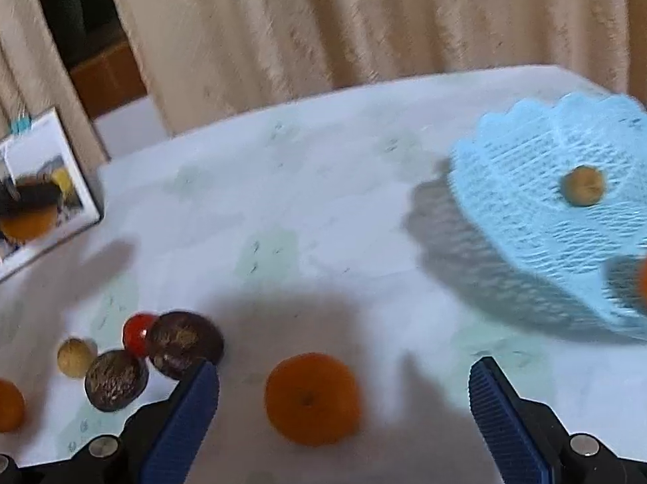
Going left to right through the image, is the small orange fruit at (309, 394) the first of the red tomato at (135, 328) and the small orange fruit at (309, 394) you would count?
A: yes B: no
B
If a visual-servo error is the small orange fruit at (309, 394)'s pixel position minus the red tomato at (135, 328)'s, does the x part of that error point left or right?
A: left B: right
B
